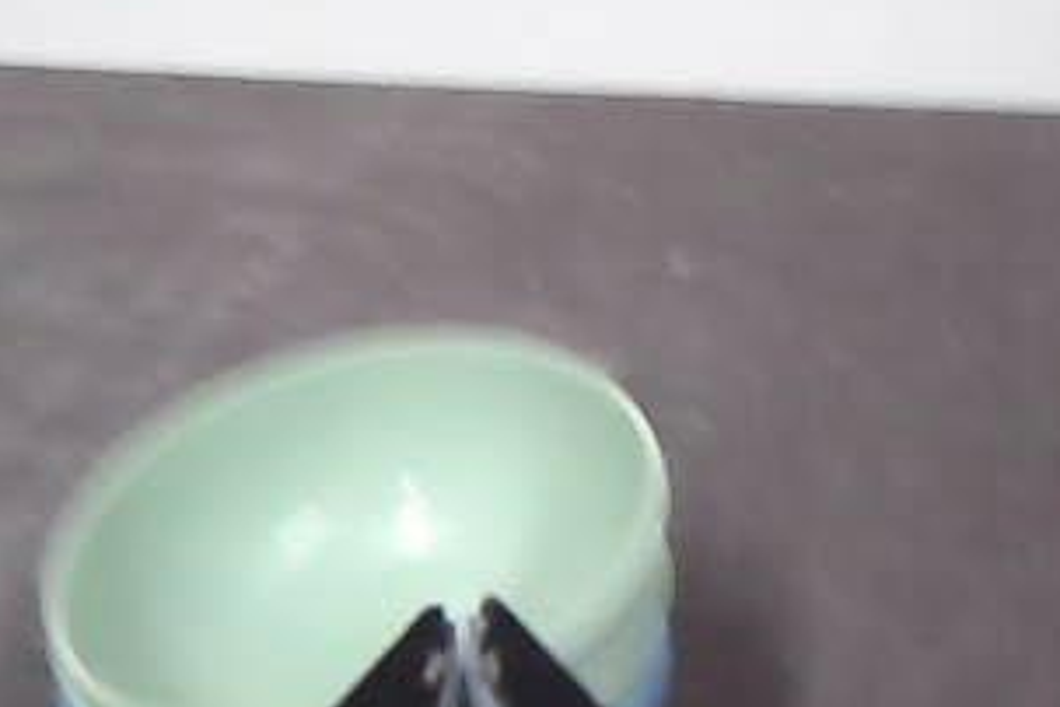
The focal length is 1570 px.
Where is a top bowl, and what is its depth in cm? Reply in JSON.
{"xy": [348, 484], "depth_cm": 41.8}
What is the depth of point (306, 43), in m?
0.823
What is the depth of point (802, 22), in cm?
75.1
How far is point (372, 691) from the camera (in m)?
0.112
